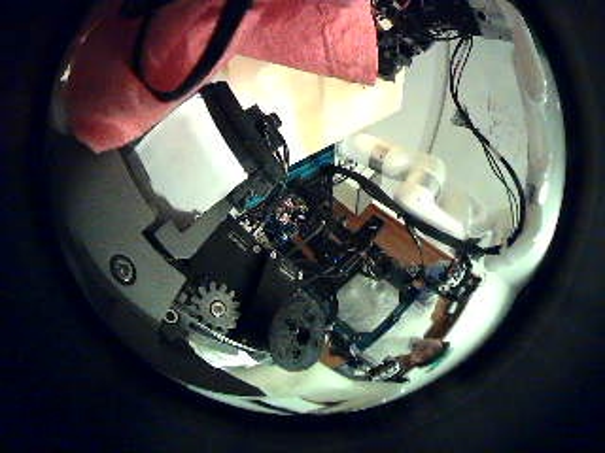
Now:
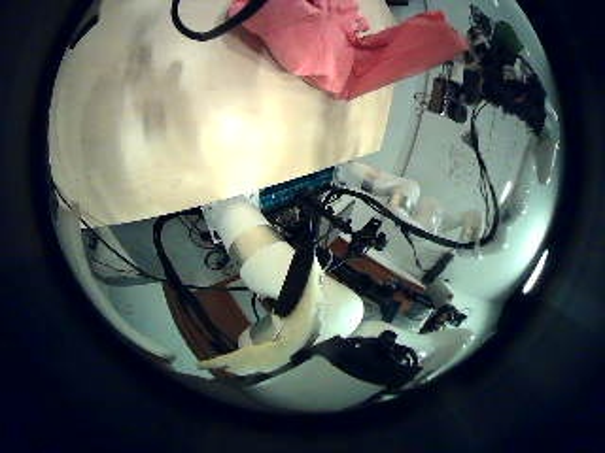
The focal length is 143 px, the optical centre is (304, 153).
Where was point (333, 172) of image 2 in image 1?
[334, 151]
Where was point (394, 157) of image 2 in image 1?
[423, 113]
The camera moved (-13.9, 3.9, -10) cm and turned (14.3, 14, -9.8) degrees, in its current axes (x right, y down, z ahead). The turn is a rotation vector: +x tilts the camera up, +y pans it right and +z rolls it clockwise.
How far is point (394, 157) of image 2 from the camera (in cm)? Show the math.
In image 1: (423, 113)
Lens distortion: too large to triangulate
Depth ≈ 113.6 cm
